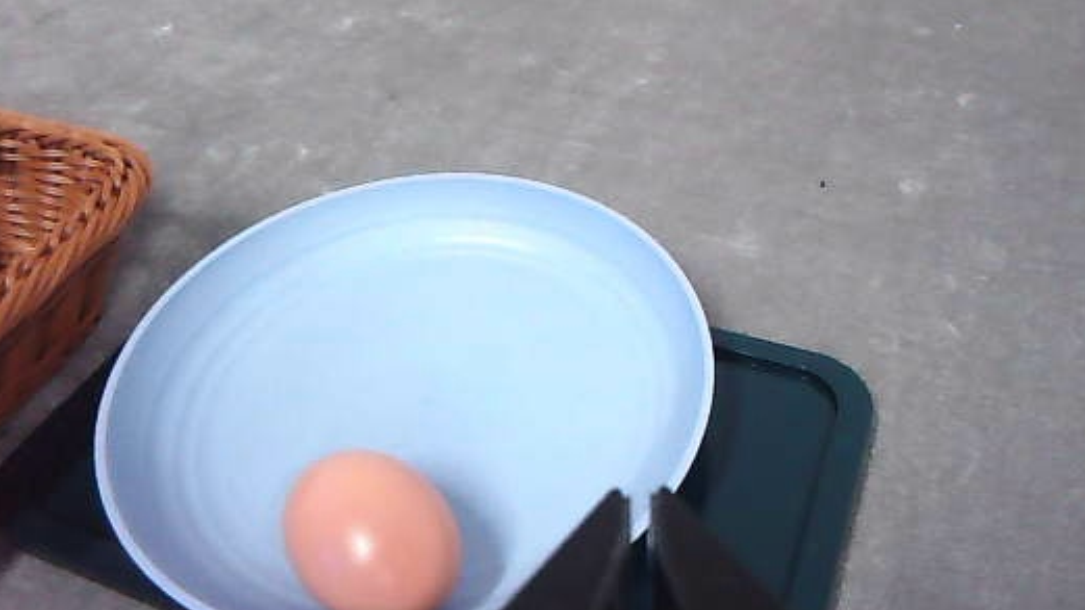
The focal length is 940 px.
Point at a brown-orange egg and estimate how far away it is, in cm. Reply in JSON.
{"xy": [373, 538], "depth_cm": 25.4}
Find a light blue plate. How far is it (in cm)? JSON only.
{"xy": [413, 336], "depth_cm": 35.6}
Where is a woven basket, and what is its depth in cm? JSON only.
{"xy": [36, 211], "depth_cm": 37.4}
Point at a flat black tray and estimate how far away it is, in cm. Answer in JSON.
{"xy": [784, 442], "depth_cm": 32.5}
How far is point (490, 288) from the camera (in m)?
0.370
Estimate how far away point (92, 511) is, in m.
0.307
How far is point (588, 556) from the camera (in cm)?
10.1
